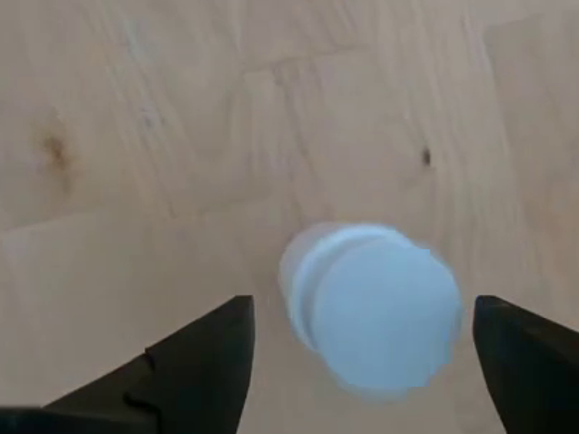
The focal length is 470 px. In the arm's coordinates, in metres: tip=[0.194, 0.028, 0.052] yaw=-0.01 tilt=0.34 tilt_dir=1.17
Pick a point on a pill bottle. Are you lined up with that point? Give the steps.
Pill bottle: pixel (369, 307)
Going straight down, the gripper lands at: (362, 313)
Error right in the image ~ -0.001 m
Error up in the image ~ 0.004 m
Image right, in the arm's axes = (cos(yaw), sin(yaw)) = (cos(-0.01), sin(-0.01)) = (1.000, -0.010)
Image up, in the arm's axes = (-sin(yaw), cos(yaw)) = (0.010, 1.000)
Move = error right * image right + error up * image up = -0.001 * (1.000, -0.010) + 0.004 * (0.010, 1.000) = (-0.001, 0.004) m
New position = tip + move = (0.194, 0.028) + (-0.001, 0.004) = (0.193, 0.032) m
Distance to move = sqrt((-0.001)**2 + 0.004**2) = 0.004 m
Lined up (within 0.02 m)? 0.004 < 0.02, so yes
